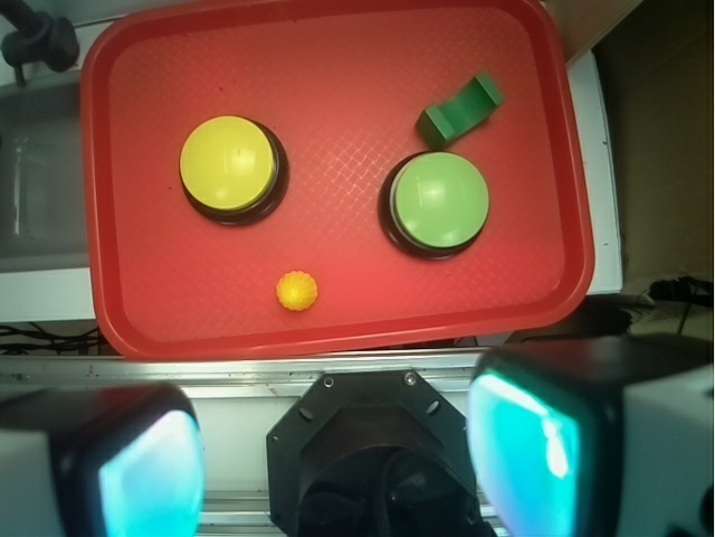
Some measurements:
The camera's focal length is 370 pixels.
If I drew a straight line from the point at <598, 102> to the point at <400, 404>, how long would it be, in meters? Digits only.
0.328

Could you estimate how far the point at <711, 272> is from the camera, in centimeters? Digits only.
24.0

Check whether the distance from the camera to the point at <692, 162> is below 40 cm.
Yep.

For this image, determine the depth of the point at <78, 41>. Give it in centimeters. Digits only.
30.5

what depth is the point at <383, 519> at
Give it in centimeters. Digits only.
19.0

